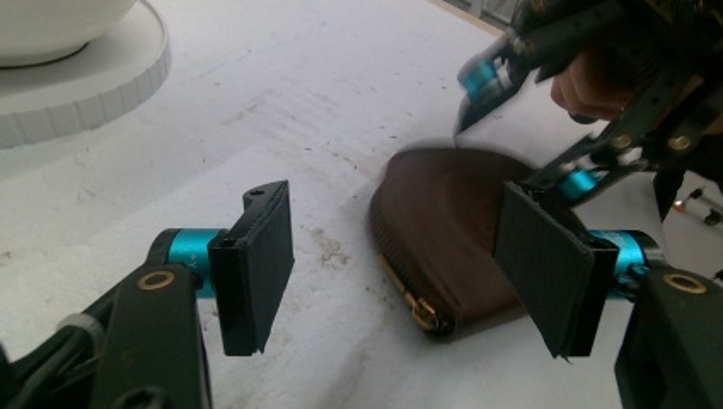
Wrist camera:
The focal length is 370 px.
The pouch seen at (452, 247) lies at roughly 6.3 inches from the camera.
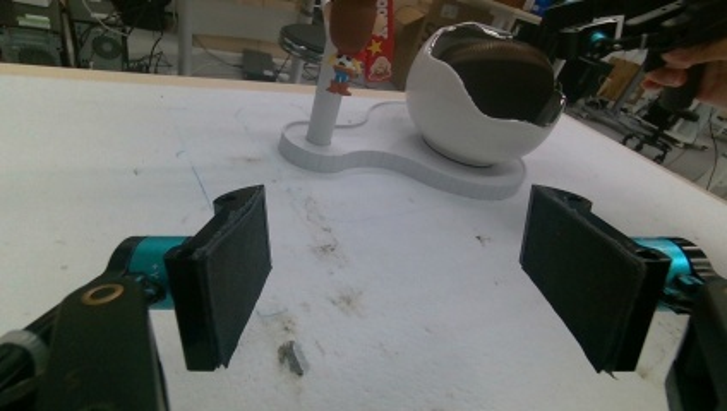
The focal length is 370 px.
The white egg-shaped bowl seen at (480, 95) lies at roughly 11.7 inches from the camera.
